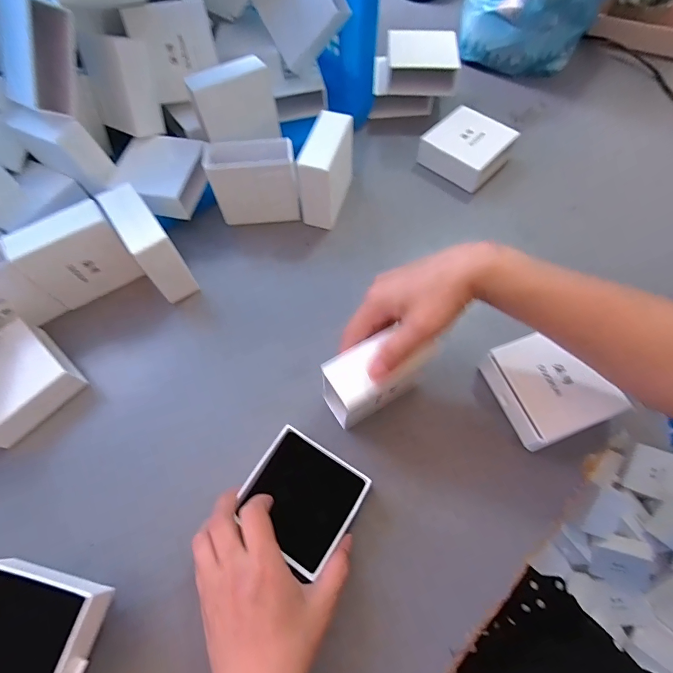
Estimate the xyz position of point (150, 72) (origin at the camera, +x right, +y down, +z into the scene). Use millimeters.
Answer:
(-213, -303, 442)

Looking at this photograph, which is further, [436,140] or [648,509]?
[648,509]

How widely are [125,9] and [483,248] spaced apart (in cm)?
47.3

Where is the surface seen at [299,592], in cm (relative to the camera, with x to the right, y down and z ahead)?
(-2.6, 18.0, 27.1)

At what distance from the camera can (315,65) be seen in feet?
1.732

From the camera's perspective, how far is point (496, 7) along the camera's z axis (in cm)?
55.1

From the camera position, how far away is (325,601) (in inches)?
11.08

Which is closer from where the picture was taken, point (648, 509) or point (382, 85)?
point (382, 85)

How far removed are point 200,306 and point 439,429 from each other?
0.971 feet

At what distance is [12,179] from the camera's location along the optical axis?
0.435 meters

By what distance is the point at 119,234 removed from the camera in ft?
1.212

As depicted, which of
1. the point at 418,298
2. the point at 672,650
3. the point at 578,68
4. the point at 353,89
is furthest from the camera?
the point at 672,650

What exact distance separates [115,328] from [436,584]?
40.1cm

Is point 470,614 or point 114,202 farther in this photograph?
point 114,202

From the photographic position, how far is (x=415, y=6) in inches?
28.46

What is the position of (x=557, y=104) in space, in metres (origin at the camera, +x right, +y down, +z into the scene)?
(0.341, -0.358, 0.594)

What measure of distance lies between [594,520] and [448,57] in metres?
0.842

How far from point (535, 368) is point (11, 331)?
505 millimetres

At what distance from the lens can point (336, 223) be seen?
0.476 metres

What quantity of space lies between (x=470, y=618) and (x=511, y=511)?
0.304 feet

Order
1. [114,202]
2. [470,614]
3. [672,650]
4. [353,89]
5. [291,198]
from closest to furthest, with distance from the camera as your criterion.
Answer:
[470,614], [114,202], [291,198], [353,89], [672,650]

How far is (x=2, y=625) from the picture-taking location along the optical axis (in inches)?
12.23

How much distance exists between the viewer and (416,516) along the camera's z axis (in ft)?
1.139
